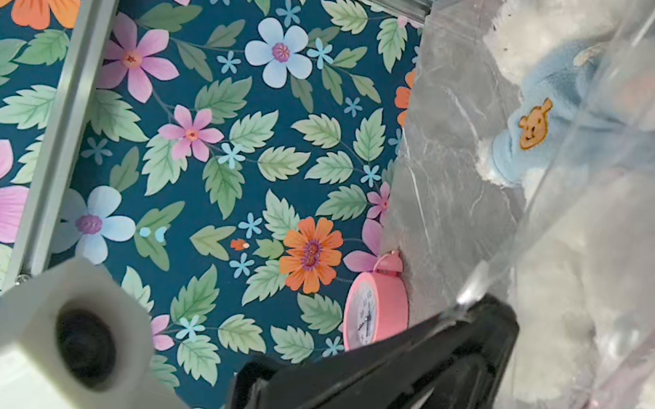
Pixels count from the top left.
Looking through the camera, point (49, 1) is about 25 in away.
The direct distance between point (303, 349) and point (264, 179) works out to 10 in.
The distance from the camera to point (210, 329) is 29 in.
